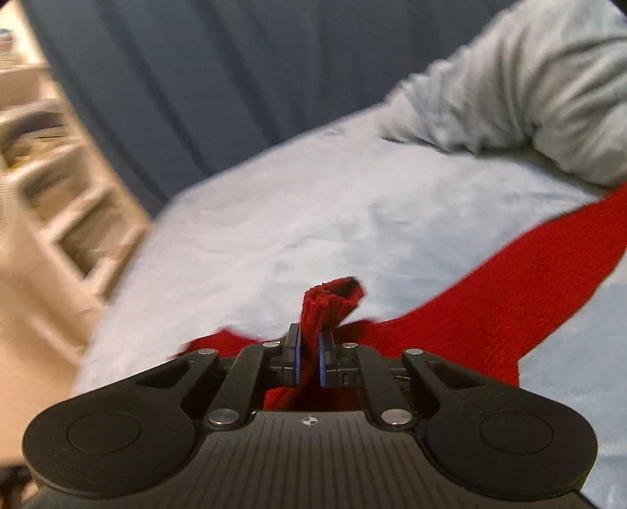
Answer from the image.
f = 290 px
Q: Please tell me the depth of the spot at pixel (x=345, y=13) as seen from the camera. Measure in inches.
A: Roughly 29.7 inches.
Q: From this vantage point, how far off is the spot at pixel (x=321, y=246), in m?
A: Depth: 0.505 metres.
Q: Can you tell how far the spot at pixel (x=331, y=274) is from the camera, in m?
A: Approximately 0.437 metres.
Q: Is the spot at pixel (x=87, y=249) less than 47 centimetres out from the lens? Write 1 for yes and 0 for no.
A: 0
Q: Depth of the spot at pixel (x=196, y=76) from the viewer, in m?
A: It's 0.849 metres away.
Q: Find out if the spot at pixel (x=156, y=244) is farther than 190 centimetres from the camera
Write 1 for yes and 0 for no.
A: 0
